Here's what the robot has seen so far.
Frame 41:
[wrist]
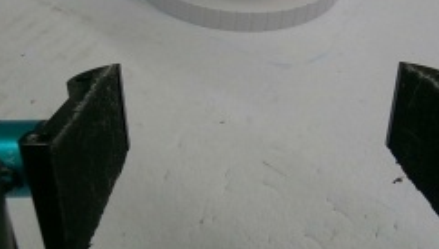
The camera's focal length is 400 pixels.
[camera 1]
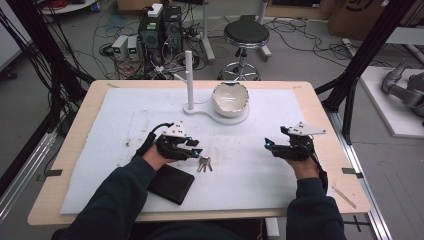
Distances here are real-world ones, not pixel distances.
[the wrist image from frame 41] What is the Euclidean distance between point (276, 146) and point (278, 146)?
0.1 centimetres
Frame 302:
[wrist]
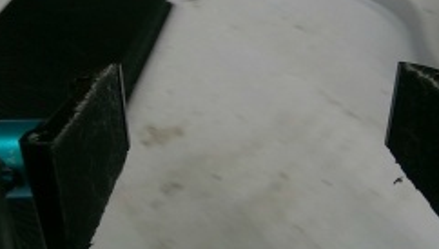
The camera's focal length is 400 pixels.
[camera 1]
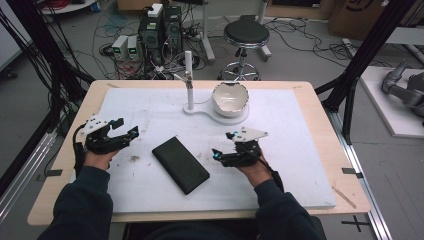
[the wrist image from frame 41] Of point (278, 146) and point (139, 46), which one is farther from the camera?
Point (139, 46)
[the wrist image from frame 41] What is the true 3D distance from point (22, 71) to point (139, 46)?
6.6 centimetres
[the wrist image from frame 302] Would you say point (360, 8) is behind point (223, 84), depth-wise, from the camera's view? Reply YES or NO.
YES
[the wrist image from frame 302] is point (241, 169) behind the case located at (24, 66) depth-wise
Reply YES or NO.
NO
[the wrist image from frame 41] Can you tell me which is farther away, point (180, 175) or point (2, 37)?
Point (2, 37)
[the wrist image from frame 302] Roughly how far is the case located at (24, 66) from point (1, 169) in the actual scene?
15.9 centimetres
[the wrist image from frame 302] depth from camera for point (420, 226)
16.8 centimetres
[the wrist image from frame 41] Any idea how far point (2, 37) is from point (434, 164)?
24.1 centimetres
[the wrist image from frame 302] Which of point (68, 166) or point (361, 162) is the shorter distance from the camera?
Point (68, 166)
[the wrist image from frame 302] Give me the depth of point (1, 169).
7.6 centimetres
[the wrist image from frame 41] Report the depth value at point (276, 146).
19.9 centimetres
